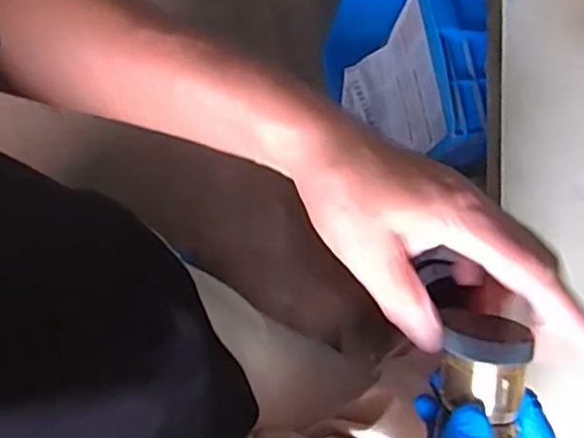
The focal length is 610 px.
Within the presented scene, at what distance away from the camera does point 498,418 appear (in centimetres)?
30.0

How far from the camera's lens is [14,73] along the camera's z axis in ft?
1.08

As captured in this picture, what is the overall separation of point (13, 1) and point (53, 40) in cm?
2.7

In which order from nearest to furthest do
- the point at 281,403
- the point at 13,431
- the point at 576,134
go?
the point at 13,431 → the point at 576,134 → the point at 281,403

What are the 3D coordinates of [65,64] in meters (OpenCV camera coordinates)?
(-0.117, -0.080, 0.318)

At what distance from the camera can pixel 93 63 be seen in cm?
31.5

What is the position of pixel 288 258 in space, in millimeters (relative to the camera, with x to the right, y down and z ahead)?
(-6, 68, 1089)

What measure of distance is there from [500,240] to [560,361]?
0.265ft

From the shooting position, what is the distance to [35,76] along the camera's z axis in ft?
1.07

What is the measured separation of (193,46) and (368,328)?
77.2 centimetres

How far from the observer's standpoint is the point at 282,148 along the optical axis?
0.29m

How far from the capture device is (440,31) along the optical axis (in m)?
0.68

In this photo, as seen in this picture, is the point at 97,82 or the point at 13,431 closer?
the point at 13,431

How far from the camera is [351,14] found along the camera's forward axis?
1.03m

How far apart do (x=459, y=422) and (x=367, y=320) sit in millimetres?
725

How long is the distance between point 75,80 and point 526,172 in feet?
0.94

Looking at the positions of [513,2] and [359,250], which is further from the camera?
[513,2]

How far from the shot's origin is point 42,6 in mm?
311

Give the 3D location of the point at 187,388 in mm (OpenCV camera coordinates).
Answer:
(-72, 116, 434)

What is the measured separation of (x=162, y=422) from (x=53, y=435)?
104 mm

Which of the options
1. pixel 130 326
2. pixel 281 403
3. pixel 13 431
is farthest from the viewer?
pixel 281 403

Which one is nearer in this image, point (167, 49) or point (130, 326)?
point (167, 49)

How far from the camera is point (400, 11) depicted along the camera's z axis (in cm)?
102.7
